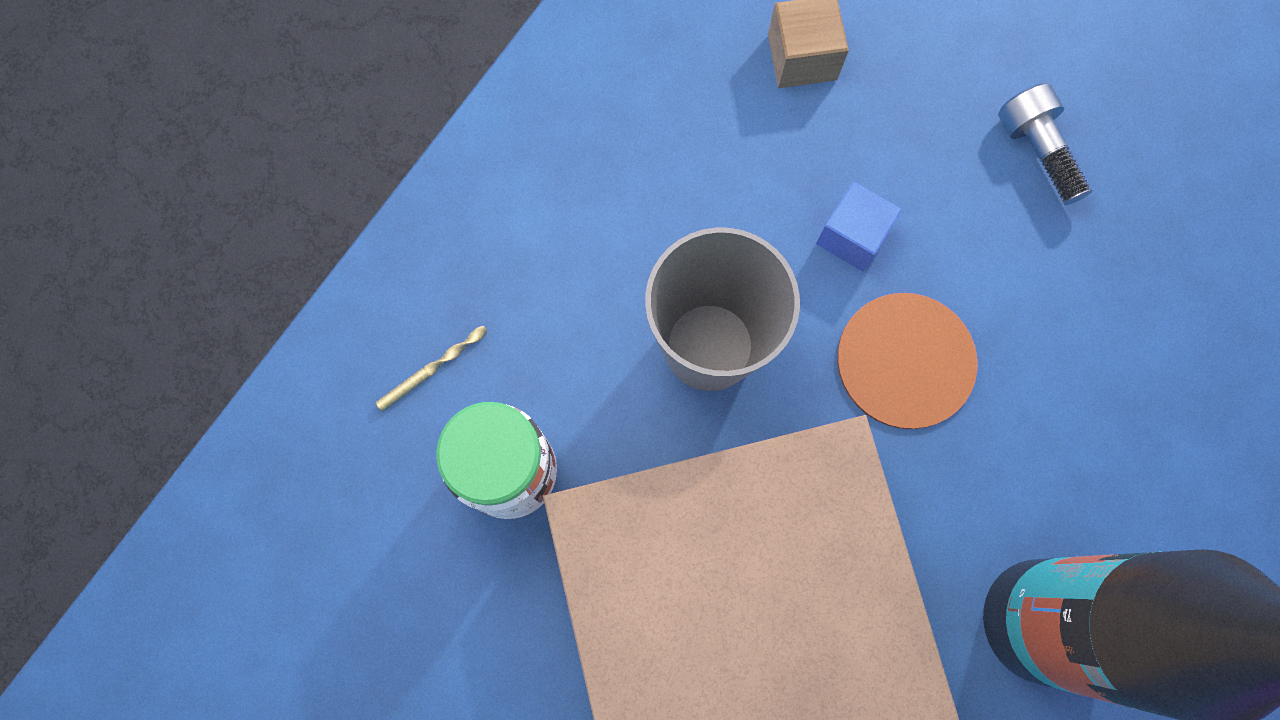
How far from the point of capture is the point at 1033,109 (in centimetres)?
65.0

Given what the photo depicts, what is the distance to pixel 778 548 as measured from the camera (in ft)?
1.84

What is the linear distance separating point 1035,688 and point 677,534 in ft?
0.81

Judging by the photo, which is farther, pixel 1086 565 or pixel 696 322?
pixel 696 322

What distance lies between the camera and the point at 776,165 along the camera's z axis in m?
0.68

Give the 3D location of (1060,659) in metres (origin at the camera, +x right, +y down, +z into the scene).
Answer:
(0.217, 0.155, 0.507)

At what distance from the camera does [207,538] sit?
0.63m

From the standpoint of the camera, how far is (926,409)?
639 millimetres

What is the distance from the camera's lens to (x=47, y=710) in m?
0.60

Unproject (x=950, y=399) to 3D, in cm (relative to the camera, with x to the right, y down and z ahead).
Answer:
(20.2, 2.6, 64.0)

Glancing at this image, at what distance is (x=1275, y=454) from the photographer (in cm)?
63.6

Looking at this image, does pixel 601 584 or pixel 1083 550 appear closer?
pixel 601 584

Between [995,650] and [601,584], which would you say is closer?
[601,584]

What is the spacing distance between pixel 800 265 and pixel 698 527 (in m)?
0.20

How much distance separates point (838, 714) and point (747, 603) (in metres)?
0.08

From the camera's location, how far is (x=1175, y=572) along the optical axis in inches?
16.83

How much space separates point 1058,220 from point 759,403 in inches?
9.58
